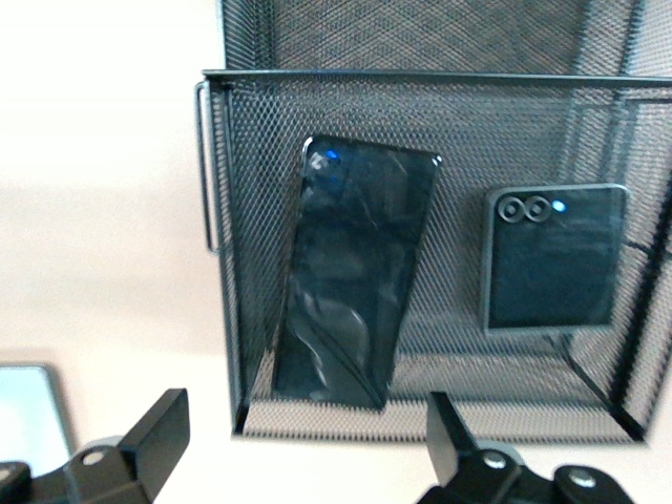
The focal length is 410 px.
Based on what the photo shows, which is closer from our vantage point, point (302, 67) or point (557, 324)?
point (557, 324)

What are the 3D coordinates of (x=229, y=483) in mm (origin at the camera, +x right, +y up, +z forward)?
(-121, -256, 448)

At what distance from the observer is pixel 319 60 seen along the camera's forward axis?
316 millimetres

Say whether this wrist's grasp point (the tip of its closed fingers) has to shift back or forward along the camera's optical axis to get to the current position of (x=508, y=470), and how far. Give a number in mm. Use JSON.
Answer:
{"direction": "back", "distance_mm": 63}

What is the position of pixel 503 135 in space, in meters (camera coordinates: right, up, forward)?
(0.091, 0.065, 0.224)

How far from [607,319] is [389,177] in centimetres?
14.8

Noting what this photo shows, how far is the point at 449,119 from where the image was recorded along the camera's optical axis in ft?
0.711

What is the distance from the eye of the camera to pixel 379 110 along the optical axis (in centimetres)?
21.1

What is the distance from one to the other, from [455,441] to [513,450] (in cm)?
1.6

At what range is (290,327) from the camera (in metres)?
0.238

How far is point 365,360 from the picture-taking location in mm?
240

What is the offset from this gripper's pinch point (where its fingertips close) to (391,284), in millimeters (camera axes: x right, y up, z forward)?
(40, 43, 61)

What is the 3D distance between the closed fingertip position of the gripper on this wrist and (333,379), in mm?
85

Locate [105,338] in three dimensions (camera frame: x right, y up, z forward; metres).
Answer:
(-0.228, -0.083, 0.394)

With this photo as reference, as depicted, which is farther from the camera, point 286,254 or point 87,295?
point 87,295

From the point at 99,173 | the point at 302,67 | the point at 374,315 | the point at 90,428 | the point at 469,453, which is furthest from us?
the point at 90,428

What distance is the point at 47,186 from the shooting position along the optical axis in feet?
1.149

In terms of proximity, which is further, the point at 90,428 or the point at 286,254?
the point at 90,428

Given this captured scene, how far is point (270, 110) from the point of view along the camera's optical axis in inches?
8.17

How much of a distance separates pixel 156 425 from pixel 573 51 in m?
0.370

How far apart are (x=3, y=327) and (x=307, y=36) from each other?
0.393m

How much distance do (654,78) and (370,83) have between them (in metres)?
0.129

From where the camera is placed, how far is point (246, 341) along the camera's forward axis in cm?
24.5

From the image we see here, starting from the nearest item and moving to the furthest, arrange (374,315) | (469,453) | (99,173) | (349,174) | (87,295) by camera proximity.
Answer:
(469,453)
(349,174)
(374,315)
(99,173)
(87,295)

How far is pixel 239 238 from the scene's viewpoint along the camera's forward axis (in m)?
0.229

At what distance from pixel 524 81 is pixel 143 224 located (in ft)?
1.039

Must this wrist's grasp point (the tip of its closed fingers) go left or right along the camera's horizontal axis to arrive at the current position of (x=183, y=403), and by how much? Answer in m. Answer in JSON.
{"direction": "left", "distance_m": 0.045}
